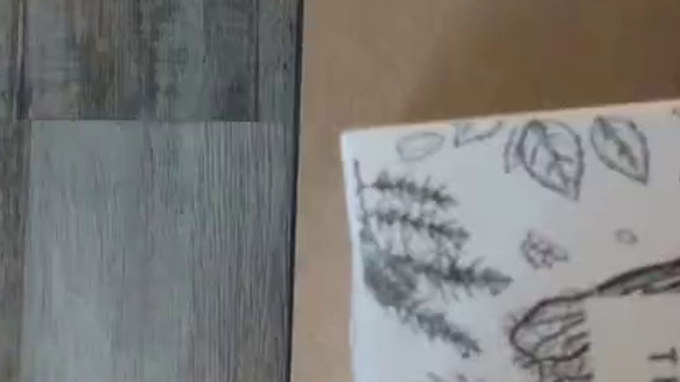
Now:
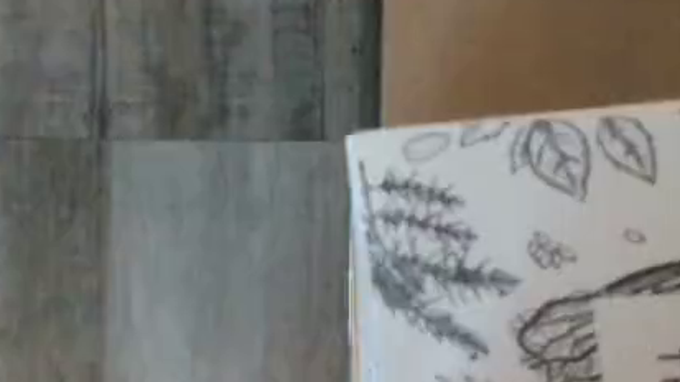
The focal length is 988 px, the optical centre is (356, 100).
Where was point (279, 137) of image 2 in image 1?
[210, 117]
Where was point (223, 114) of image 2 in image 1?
[151, 93]
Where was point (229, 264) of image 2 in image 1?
[156, 250]
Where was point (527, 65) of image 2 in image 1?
[458, 38]
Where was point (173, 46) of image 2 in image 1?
[99, 21]
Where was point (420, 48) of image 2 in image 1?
[343, 20]
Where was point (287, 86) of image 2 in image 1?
[220, 63]
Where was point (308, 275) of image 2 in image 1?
[239, 263]
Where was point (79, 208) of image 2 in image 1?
out of view
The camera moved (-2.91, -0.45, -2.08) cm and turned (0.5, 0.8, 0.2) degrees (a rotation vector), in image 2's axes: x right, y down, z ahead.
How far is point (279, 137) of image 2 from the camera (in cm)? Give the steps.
Same point in image 1: (210, 117)
Lens distortion: small
Without the rotation = (210, 117) rotated by (-0.5, -0.8, -0.2) degrees = (196, 126)
Shift in x = 196 - 279 = -83 px
Pixels from centre = 196 - 356 = -160 px
Depth = (focal length · move right - pixels from centre · move ahead) / shift = (988 · (-2.91) - (-160) · (-2.08)) / (-83) = (-2875.08 - 332.8) / (-83) = -3207.88 / (-83) = 38.6 cm
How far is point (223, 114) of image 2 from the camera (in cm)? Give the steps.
Same point in image 1: (151, 93)
Lens distortion: small
Without the rotation = (151, 93) rotated by (-0.5, -0.8, -0.2) degrees = (137, 102)
Shift in x = 137 - 223 = -86 px
Pixels from centre = 137 - 356 = -219 px
Depth = (focal length · move right - pixels from centre · move ahead) / shift = (988 · (-2.91) - (-219) · (-2.08)) / (-86) = (-2875.08 - 455.52) / (-86) = -3330.6 / (-86) = 38.7 cm
